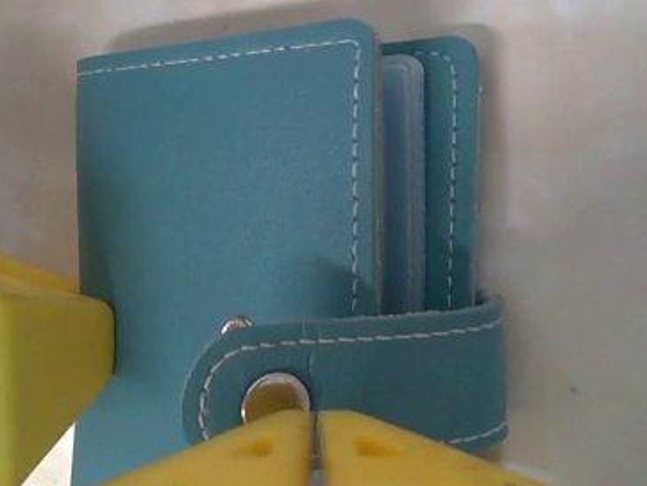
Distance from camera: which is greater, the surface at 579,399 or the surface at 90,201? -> surface at 90,201
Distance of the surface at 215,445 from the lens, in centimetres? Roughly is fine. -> 8
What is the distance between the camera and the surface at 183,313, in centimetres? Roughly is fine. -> 13
